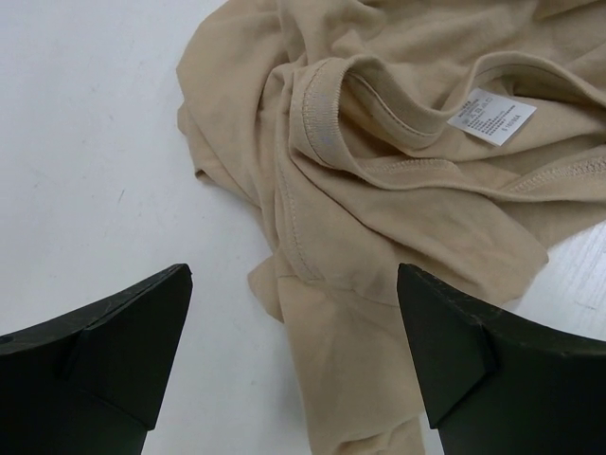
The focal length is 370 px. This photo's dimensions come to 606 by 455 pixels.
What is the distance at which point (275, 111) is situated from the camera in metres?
0.203

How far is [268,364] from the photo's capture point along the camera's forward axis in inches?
9.78

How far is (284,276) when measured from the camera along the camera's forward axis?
0.660 feet

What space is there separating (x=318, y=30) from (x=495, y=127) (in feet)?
0.330

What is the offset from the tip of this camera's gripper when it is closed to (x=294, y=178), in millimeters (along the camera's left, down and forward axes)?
(0, -41, 21)

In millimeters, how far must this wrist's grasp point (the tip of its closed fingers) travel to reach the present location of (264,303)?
85

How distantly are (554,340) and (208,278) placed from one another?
0.751 ft

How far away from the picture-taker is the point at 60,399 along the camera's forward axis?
72mm

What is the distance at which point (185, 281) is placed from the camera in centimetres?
14.8

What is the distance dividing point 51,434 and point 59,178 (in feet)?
1.018

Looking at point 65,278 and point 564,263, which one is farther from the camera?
point 65,278

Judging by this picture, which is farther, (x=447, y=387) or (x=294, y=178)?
(x=294, y=178)

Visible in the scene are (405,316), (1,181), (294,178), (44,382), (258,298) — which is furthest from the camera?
(1,181)

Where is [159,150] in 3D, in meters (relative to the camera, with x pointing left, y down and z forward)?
(0.114, -0.064, 0.288)

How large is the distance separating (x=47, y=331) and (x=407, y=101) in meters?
0.148

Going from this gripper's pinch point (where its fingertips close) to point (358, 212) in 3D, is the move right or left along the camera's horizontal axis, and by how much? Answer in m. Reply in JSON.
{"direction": "right", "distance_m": 0.030}

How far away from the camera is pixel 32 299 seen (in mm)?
320

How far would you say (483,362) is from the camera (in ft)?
0.254

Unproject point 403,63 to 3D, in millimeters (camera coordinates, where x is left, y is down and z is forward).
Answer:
(-54, -94, 203)

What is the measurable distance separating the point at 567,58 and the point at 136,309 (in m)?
0.238

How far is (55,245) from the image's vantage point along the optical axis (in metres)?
0.316

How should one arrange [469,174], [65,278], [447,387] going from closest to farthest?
[447,387], [469,174], [65,278]

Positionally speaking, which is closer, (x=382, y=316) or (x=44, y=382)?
(x=44, y=382)

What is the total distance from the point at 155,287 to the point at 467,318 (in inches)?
3.61

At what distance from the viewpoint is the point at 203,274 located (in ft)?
0.881

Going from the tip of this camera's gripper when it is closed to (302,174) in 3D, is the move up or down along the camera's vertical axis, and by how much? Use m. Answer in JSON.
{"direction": "up", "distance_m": 0.043}

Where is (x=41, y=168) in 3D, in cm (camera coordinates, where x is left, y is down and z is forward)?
(23.6, -5.8, 32.7)
